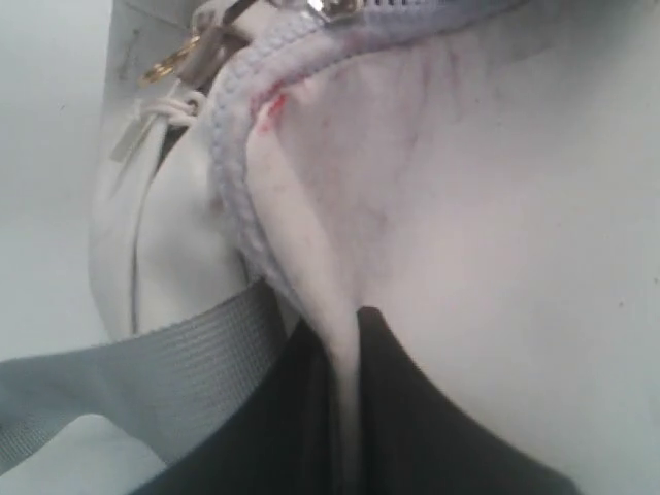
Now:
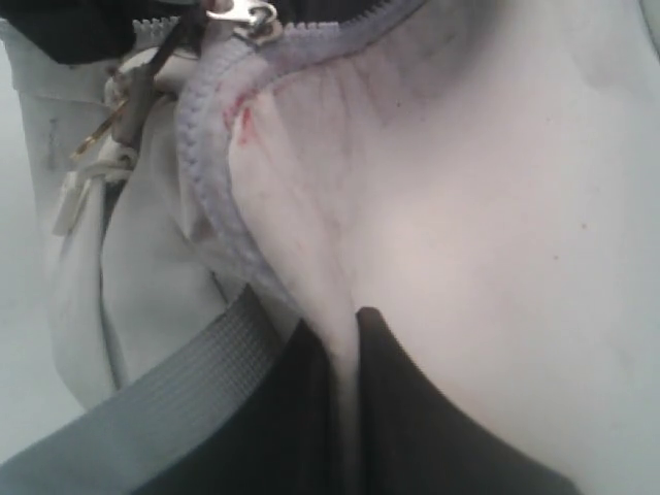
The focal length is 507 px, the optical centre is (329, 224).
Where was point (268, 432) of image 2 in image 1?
on the gripper
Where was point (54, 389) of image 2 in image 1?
[90, 293]
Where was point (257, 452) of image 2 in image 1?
on the gripper
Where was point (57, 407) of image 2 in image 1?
[89, 312]
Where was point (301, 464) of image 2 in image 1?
on the gripper
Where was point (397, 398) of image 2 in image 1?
on the gripper
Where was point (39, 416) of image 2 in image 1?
[70, 316]
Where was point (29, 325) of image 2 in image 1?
[79, 225]
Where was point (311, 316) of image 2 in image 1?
moved
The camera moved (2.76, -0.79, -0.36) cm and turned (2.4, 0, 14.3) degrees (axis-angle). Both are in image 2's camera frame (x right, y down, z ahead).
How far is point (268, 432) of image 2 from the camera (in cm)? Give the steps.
In image 1: it moves with the camera, so can't triangulate
Depth ≈ 7.1 cm
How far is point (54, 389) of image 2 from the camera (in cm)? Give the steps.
In image 1: (90, 293)
Lens distortion: small
Corrected for the turn = (90, 293) rotated by (-2.4, 0, -14.3) degrees = (115, 372)
Parallax in x = 115 - 54 = 61 px
Pixels from centre = 115 - 329 = -214 px
Depth = (focal length * move right - pixels from centre * move ahead) / parallax = (507 * 2.76 - (-214) * (-0.36)) / 61 = (1399.32 - 77.04) / 61 = 1322.28 / 61 = 21.7 cm
